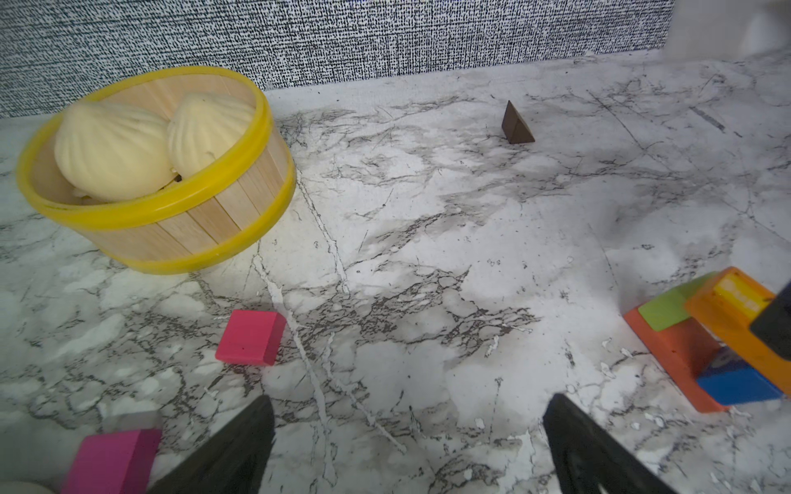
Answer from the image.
(1) In a per-half count of items, which half's total, right or left, does the pink-red cube at pixel (253, 330) not add to?
Solution: right
(2) For the longest reach from an image edge to the orange block at pixel (682, 347), should the arm enter from the left or right edge?
Solution: left
(3) Of the pink-red cube at pixel (253, 330) and the orange block at pixel (682, 347), how many sit further left in the photo than the orange block at pixel (682, 347): one or none?
Solution: one
